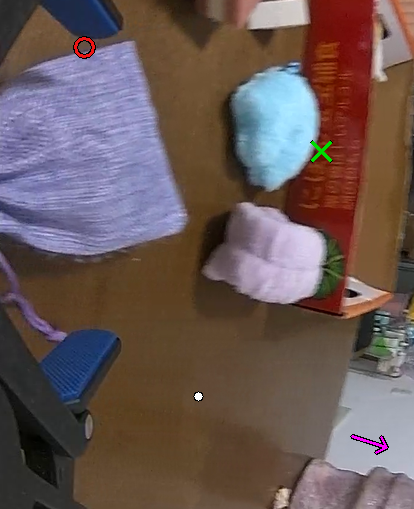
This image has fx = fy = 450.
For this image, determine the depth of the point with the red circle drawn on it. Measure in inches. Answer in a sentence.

The depth is 7.2 inches.

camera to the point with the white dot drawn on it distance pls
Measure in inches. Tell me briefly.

About 12.9 inches.

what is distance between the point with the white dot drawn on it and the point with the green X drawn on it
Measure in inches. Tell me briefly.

About 8.7 inches.

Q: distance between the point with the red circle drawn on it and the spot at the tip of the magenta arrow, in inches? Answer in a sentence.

The distance is about 55.1 inches.

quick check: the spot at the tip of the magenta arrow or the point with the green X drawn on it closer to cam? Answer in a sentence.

The point with the green X drawn on it is closest.

